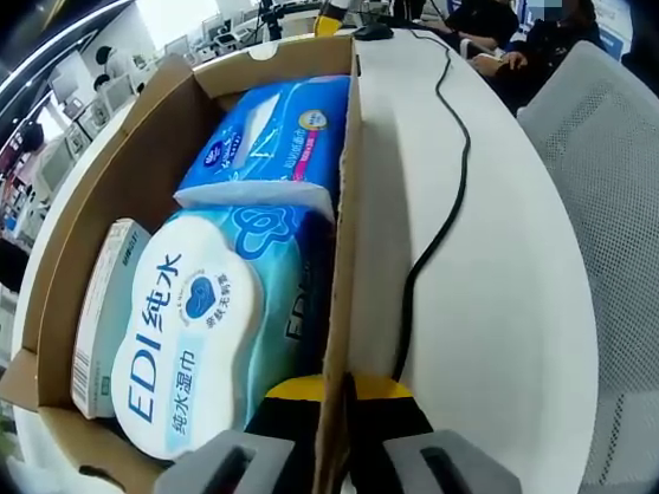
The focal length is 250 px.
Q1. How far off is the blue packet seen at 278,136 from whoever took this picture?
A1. 127 millimeters

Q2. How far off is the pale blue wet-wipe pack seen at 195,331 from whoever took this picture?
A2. 77 millimeters

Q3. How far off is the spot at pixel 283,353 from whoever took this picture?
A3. 88 millimeters

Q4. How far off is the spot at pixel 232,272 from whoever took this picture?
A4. 86 millimeters

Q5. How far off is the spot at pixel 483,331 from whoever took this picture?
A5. 114 millimeters

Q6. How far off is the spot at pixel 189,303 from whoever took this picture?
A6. 82 millimeters

